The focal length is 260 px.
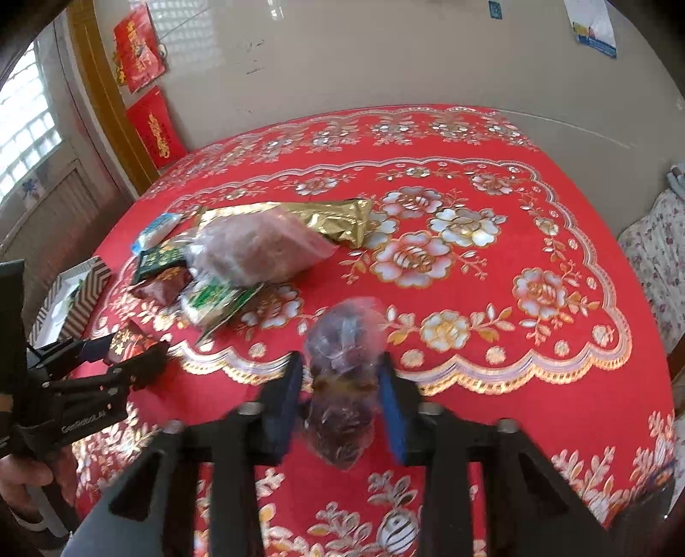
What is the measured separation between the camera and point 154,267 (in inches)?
8.81

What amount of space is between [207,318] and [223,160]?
0.410 meters

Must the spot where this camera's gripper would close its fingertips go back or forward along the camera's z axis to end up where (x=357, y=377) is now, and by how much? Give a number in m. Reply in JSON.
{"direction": "back", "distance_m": 0.032}

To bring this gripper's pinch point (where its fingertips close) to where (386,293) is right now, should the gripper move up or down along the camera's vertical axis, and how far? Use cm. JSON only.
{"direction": "up", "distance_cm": 3.4}

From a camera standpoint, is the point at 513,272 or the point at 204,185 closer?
the point at 513,272

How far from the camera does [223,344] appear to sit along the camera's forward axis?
6.96 inches

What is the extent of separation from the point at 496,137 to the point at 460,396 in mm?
391

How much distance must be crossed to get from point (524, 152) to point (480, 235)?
0.227 m

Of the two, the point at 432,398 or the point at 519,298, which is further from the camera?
the point at 519,298

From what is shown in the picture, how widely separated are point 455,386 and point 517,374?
4.0cm

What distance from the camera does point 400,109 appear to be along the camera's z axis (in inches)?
17.53

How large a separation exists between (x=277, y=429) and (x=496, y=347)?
5.20 inches

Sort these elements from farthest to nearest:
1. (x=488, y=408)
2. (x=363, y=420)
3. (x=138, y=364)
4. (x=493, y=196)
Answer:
(x=493, y=196) → (x=138, y=364) → (x=488, y=408) → (x=363, y=420)

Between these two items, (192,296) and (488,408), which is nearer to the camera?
(488,408)

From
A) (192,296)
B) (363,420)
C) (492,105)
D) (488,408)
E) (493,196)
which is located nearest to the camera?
(363,420)

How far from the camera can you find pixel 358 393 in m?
0.095

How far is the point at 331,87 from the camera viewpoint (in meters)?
0.461

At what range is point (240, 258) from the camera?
0.504ft

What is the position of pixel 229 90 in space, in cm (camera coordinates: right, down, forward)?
(-26.9, -48.6, 46.6)

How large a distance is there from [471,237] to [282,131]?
0.463 metres

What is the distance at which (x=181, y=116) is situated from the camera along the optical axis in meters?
0.512

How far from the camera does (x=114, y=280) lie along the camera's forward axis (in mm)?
273

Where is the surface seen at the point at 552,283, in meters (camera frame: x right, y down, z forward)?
(0.159, -0.005, 0.150)

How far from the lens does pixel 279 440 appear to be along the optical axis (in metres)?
0.064

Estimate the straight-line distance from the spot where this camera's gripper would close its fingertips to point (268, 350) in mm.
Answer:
61

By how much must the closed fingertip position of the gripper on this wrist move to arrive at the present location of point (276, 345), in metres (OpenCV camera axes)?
(-0.043, 0.000, 0.040)

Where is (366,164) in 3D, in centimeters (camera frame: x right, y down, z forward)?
(3.3, -15.5, 30.0)
